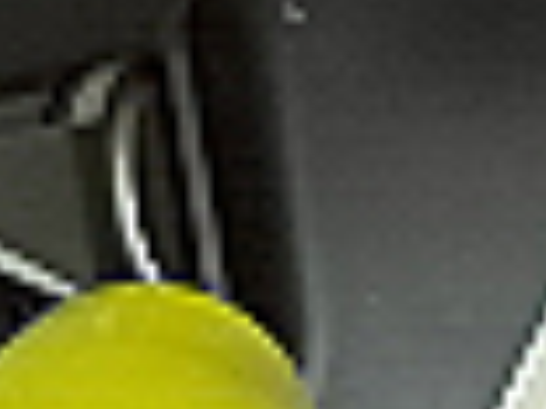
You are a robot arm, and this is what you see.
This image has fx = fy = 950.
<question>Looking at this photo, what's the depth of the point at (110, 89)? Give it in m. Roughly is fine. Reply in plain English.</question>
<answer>The range from the camera to the point at (110, 89) is 0.40 m.</answer>
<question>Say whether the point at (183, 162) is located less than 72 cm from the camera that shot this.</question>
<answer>yes</answer>
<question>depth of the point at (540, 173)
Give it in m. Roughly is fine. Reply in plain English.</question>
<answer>The z-distance from the camera to the point at (540, 173) is 0.41 m.</answer>
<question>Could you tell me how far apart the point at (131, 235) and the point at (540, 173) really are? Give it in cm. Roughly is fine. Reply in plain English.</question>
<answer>The distance of the point at (131, 235) from the point at (540, 173) is about 17 cm.</answer>
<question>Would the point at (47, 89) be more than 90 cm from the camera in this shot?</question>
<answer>no</answer>
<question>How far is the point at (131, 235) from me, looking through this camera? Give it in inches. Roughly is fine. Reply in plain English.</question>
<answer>In this image, the depth of the point at (131, 235) is roughly 15 in.</answer>
